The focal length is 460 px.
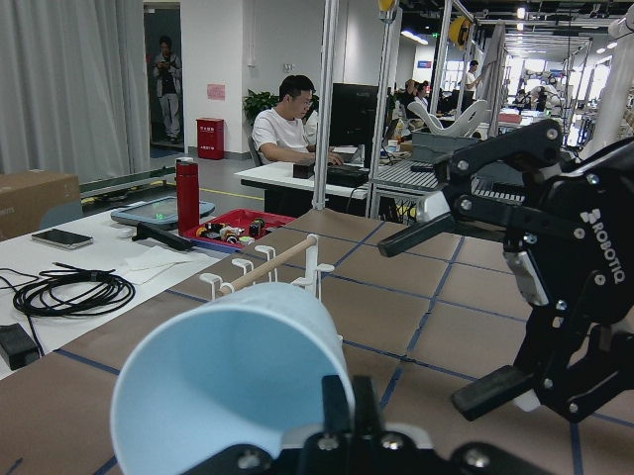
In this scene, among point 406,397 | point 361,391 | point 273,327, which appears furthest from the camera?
point 406,397

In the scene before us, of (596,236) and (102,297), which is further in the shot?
(102,297)

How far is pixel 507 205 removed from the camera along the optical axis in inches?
8.78

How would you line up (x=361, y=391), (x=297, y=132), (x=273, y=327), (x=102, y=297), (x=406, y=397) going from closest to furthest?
(x=361, y=391), (x=273, y=327), (x=406, y=397), (x=102, y=297), (x=297, y=132)

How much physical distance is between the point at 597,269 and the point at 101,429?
1.804 feet

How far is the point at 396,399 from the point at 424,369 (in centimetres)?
8.9

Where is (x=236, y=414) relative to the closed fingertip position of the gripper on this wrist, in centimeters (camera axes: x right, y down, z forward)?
(-4.9, 1.9, 4.1)

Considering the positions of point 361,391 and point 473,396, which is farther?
point 473,396

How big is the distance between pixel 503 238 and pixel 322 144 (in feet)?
3.90

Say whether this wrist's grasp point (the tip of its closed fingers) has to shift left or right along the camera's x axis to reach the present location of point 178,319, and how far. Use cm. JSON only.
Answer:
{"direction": "left", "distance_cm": 6.1}

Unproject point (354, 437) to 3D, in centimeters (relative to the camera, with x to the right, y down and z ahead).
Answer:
(0.9, 5.3, 12.3)

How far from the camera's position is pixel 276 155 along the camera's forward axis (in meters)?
2.64

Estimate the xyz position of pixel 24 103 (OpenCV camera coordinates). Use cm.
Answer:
(-223.0, -102.9, 345.7)

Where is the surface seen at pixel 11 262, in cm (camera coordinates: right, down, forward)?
(-76.5, 5.8, 113.8)

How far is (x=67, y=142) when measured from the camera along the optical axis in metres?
3.85

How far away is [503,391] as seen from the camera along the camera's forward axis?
9.21 inches

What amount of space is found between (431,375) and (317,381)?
1.736ft

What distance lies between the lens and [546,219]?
221 mm

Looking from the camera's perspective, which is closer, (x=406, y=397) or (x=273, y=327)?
(x=273, y=327)

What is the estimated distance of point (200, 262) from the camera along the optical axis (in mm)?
1212

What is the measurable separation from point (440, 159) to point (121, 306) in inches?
35.50

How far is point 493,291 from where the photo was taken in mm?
989

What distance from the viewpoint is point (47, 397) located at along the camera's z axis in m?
0.59

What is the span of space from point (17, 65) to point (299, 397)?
408.5 centimetres

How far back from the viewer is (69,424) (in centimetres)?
55.0

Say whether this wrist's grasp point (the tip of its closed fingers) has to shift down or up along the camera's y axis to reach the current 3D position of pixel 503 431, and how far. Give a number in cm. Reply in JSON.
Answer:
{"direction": "down", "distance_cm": 19.1}

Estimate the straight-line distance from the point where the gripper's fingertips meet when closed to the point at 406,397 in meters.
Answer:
0.52
